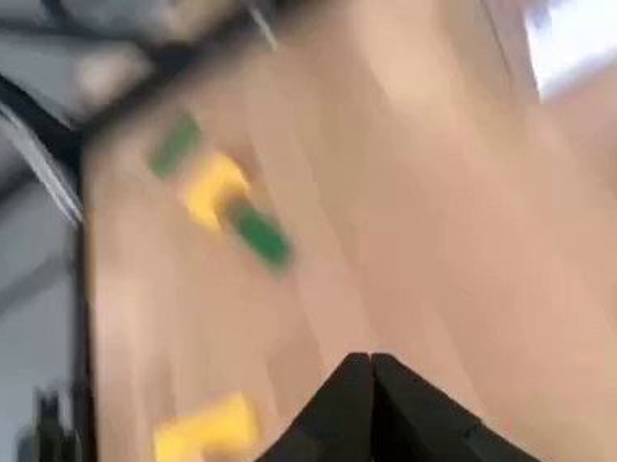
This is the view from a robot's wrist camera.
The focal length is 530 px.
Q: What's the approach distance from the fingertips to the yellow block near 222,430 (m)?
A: approximately 0.242 m
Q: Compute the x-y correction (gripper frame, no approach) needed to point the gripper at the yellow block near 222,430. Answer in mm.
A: left 83 mm, down 187 mm
